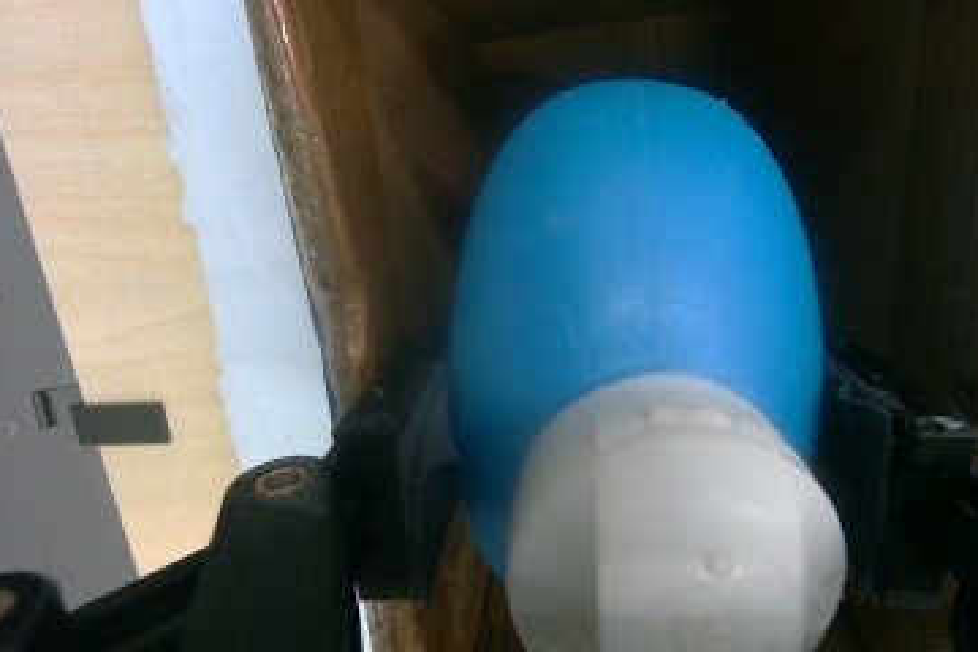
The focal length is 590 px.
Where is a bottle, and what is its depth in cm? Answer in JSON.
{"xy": [637, 340], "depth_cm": 7.2}
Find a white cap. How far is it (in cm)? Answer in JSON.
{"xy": [677, 547], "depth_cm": 5.3}
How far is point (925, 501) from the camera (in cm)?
7.1
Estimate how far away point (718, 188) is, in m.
0.079
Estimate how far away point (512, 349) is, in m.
0.075
